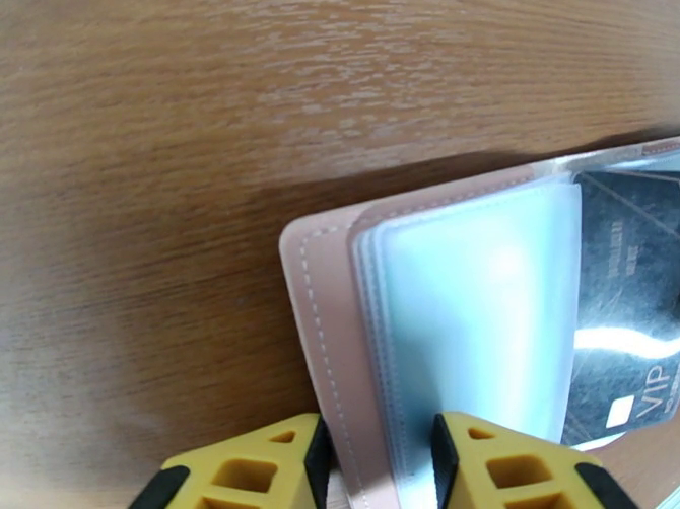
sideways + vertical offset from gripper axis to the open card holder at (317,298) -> 0.015m to the left / 0.036m up
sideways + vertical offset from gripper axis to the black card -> 0.064m to the right / 0.023m up
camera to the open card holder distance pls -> 0.075m
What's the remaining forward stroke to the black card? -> 0.019m
